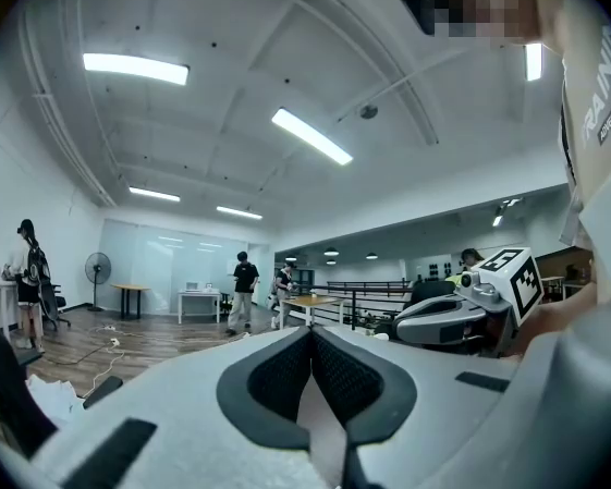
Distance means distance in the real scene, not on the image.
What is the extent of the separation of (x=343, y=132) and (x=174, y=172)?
4031mm

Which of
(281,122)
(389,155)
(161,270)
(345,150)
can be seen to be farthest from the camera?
(161,270)

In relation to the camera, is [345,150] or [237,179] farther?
[237,179]

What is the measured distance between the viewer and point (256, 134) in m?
2.713

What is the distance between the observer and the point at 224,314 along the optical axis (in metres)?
4.168

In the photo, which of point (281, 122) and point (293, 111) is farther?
point (293, 111)

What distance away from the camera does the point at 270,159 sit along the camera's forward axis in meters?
3.424

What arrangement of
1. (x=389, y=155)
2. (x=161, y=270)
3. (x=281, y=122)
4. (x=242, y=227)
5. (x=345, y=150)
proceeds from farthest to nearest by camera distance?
1. (x=242, y=227)
2. (x=161, y=270)
3. (x=389, y=155)
4. (x=345, y=150)
5. (x=281, y=122)

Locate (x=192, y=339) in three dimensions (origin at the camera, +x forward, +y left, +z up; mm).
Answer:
(2395, 2045, -1715)

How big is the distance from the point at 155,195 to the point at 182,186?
113.5 cm

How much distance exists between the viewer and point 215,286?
4452 mm

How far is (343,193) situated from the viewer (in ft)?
11.842

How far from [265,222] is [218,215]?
1621mm

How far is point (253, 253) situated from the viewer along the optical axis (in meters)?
5.619

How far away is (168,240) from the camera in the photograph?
12.510 feet

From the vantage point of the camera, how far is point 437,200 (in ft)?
6.954

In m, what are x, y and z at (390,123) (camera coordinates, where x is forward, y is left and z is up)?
(2.212, -1.416, 2.023)

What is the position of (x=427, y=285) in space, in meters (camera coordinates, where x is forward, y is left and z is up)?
(0.999, -0.865, -0.294)

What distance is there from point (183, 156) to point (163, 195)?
3.312 ft

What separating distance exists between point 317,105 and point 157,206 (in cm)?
478.8

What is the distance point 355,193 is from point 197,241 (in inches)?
175.95

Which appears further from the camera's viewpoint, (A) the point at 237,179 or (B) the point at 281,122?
(A) the point at 237,179

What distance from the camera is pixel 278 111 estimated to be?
4.806 ft
